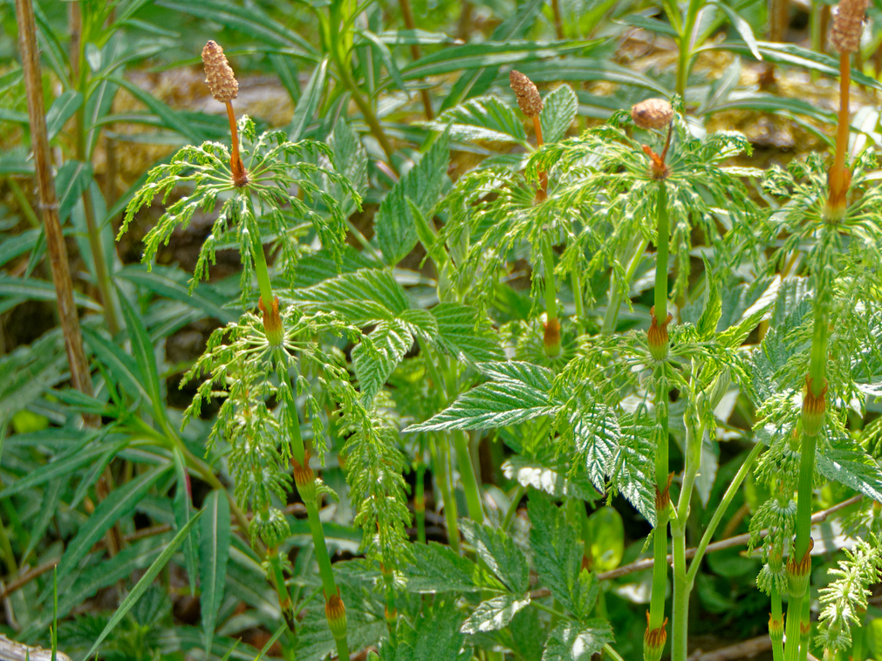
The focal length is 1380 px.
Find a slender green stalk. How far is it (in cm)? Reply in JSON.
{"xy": [305, 481], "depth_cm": 43.9}
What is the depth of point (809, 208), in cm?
37.7
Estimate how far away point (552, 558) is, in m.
0.48
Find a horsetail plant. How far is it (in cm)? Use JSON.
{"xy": [279, 340], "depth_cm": 41.3}
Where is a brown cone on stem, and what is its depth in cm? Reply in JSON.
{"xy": [226, 96], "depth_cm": 37.9}
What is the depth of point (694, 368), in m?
0.41
